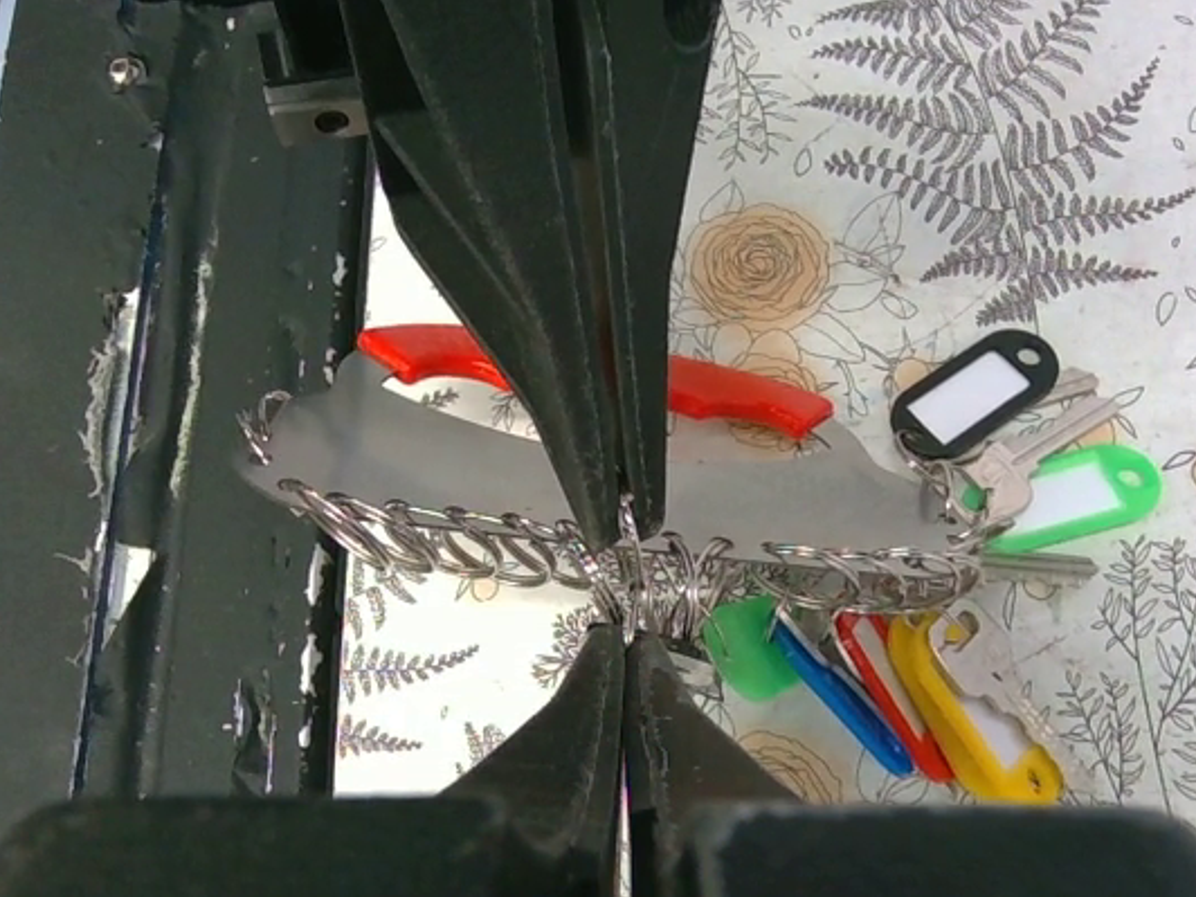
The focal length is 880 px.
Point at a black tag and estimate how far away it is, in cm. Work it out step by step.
Pixel: (974, 394)
Edges: (905, 442), (1046, 343)
Apparent size = sqrt((1046 - 905)^2 + (442 - 343)^2) = 172 px
True size: about 4.6 cm
Depth = focal length * true size / apparent size = 880 * 4.6 / 172 = 23.5 cm
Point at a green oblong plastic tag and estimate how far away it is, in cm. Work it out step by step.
Pixel: (1100, 488)
Edges: (1057, 454), (1081, 536)
Apparent size = sqrt((1081 - 1057)^2 + (536 - 454)^2) = 85 px
True size: about 2.2 cm
Depth = focal length * true size / apparent size = 880 * 2.2 / 85 = 22.8 cm
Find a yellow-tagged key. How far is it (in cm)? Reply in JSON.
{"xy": [999, 765], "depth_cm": 20.1}
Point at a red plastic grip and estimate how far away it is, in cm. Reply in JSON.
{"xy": [704, 390], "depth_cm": 22.2}
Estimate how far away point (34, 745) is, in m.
0.23
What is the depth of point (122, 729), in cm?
22.7
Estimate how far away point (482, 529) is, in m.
0.15
